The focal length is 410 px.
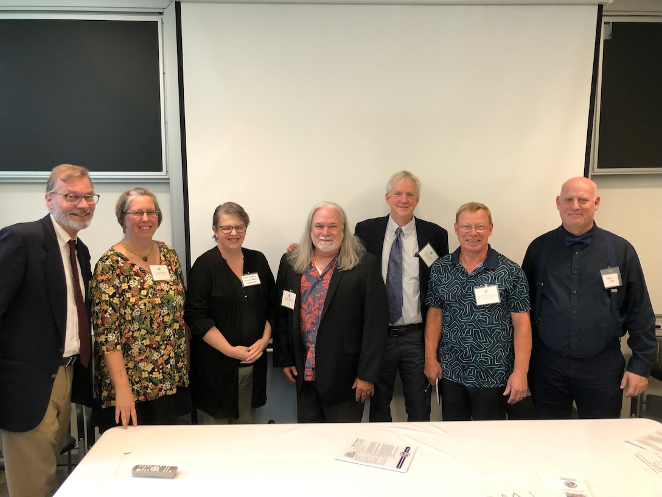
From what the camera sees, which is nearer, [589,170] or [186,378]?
[186,378]

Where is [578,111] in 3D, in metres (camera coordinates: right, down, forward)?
(1.62, -0.90, 2.66)

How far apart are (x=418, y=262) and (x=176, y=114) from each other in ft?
5.85

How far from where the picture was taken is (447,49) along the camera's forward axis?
2.60m

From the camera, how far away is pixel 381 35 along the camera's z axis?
8.45 feet

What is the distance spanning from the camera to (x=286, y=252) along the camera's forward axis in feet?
8.51

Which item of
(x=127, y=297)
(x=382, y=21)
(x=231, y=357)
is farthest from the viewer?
(x=382, y=21)

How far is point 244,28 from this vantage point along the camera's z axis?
2.53 meters

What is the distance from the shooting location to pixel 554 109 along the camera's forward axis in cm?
266

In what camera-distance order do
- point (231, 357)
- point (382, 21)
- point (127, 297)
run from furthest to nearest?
point (382, 21) > point (231, 357) > point (127, 297)

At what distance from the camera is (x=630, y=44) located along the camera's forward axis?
2.77 m

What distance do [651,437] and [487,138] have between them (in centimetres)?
183

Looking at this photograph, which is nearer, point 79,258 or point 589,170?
point 79,258

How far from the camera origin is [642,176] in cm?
290

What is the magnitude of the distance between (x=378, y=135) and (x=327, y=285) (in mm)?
1127

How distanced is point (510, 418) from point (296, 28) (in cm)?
287

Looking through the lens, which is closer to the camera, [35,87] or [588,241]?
[588,241]

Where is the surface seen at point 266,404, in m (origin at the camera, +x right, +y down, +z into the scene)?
(-0.46, 1.10, 2.86)

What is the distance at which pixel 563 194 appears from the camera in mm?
2211

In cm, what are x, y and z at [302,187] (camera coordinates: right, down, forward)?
(-19, -40, 268)

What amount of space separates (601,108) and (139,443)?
131 inches

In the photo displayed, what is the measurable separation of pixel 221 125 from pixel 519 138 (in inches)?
76.5

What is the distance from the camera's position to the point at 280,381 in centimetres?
283
